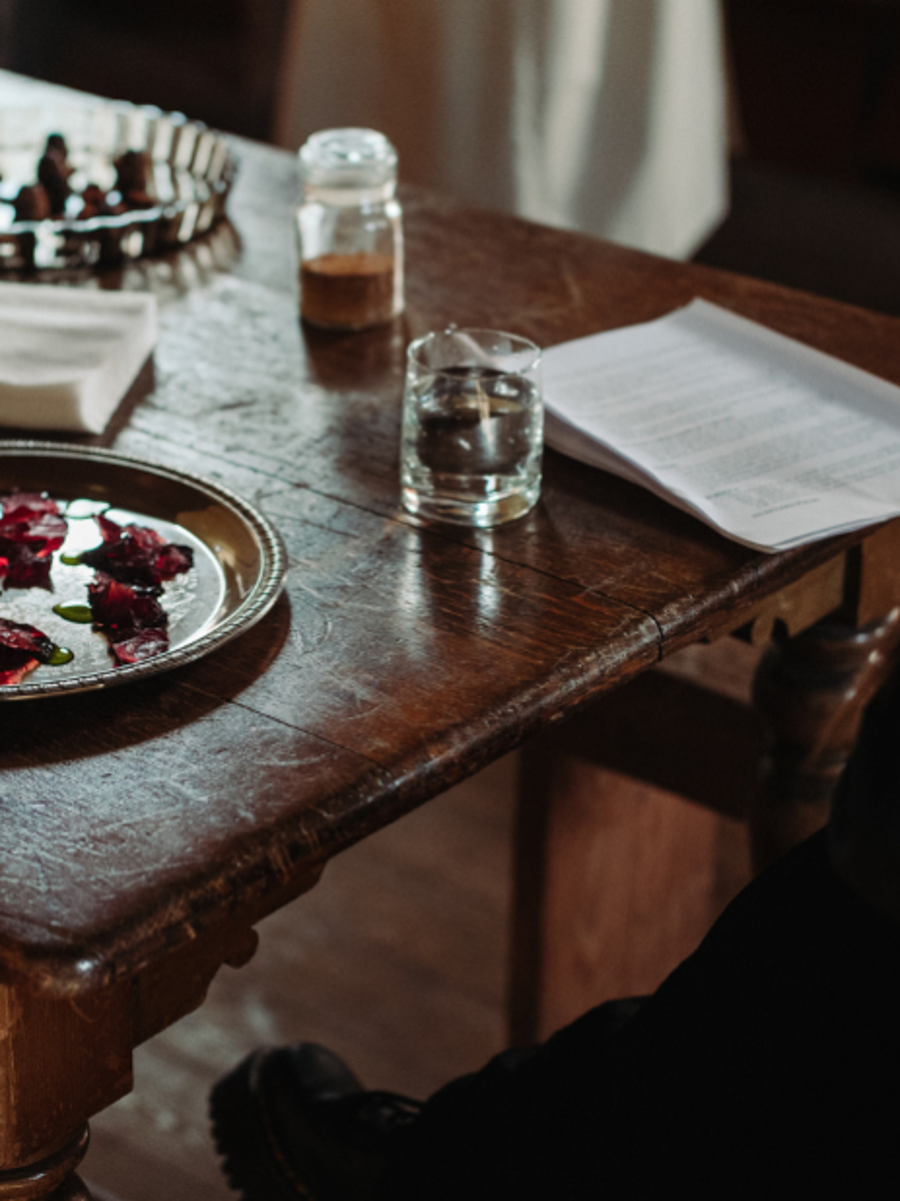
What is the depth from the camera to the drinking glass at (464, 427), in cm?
105.3
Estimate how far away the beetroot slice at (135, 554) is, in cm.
100.3
